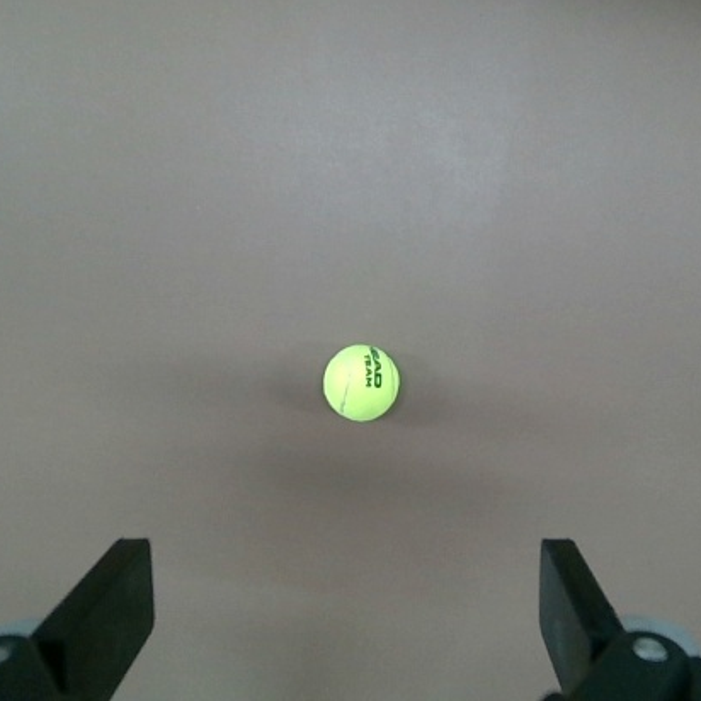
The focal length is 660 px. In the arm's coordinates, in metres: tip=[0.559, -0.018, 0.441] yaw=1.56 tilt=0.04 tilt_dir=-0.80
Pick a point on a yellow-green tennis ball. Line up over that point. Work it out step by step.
Yellow-green tennis ball: at (359, 376)
Going straight down, the gripper lands at: (391, 312)
Error right in the image ≈ -0.027 m
Error up in the image ≈ -0.046 m
Image right, in the arm's axes = (cos(yaw), sin(yaw)) = (cos(1.56), sin(1.56)) = (0.011, 1.000)
Image up, in the arm's axes = (-sin(yaw), cos(yaw)) = (-1.000, 0.011)
Move = error right · image right + error up · image up = -0.027 · (0.011, 1.000) + (-0.046) · (-1.000, 0.011) = (0.046, -0.028) m
Goal = tip + move = (0.559, -0.018) + (0.046, -0.028) = (0.605, -0.046) m
Distance to move = √(0.046² + (-0.028)²) = 0.054 m
Already lined up (within 0.02 m)? 0.054 ≥ 0.02, so no
